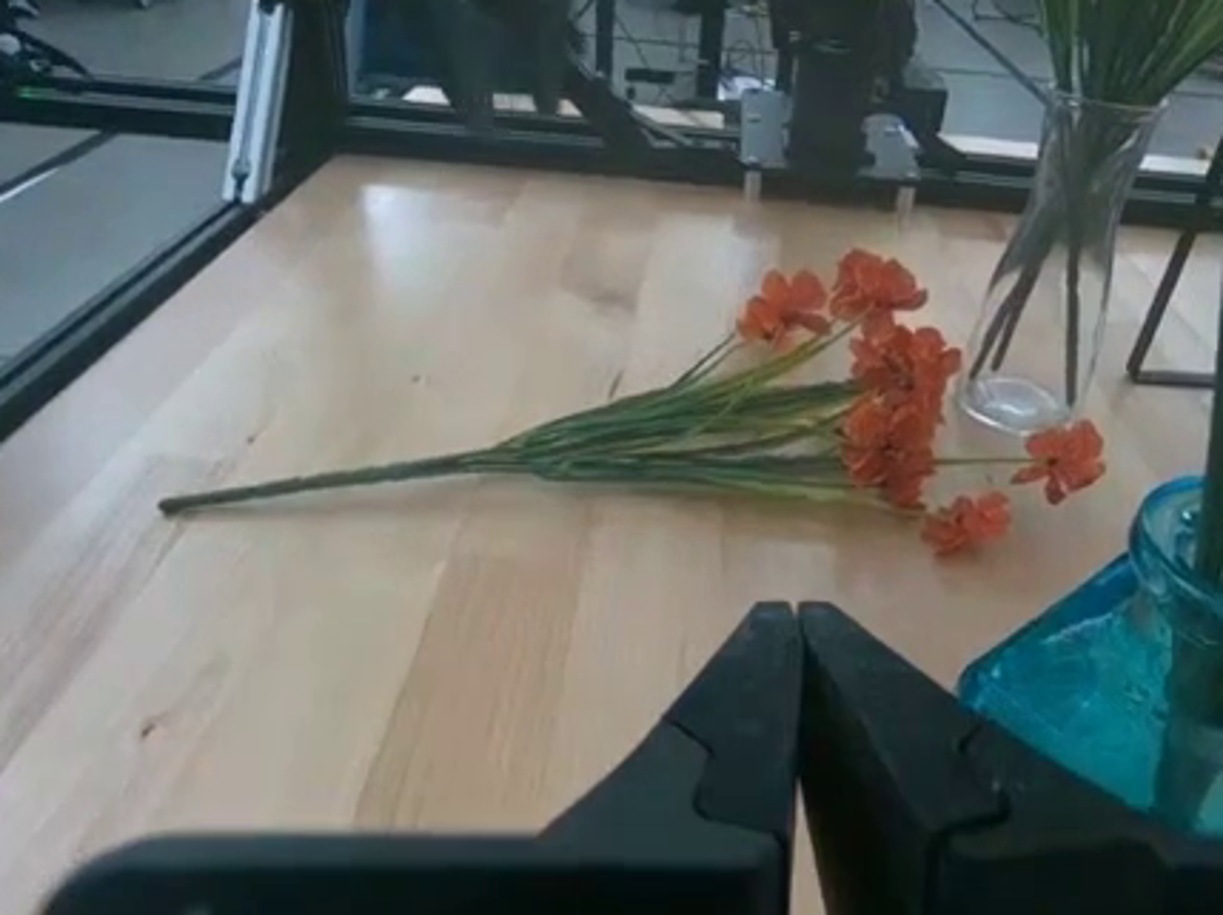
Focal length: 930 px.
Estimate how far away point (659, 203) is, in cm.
61.1
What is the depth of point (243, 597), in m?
0.297
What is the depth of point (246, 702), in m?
0.264
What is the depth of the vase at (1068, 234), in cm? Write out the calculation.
Real span: about 14.4 cm
Opposite edges: (1009, 432), (1107, 105)
Span in pixels = sqrt((1107 - 1009)^2 + (432 - 105)^2) = 341 px
Depth = focal length * real span / span in pixels = 930 * 14.4 / 341 = 39.3 cm
